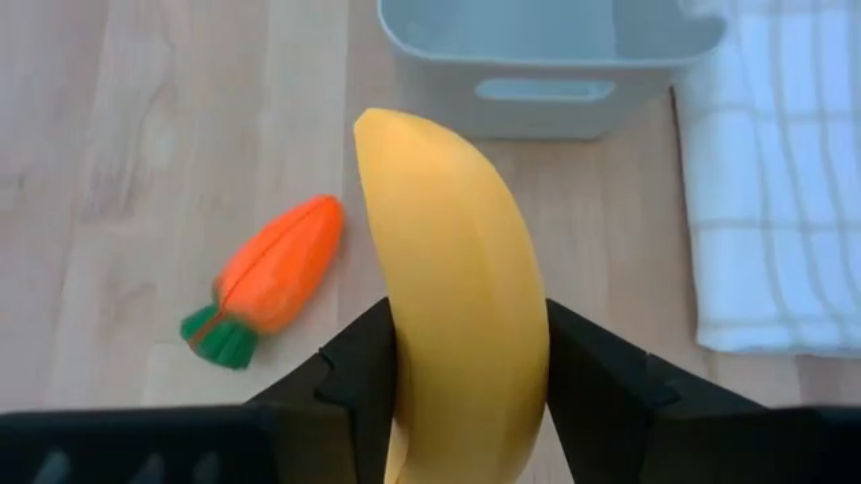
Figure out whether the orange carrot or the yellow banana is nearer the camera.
yellow banana
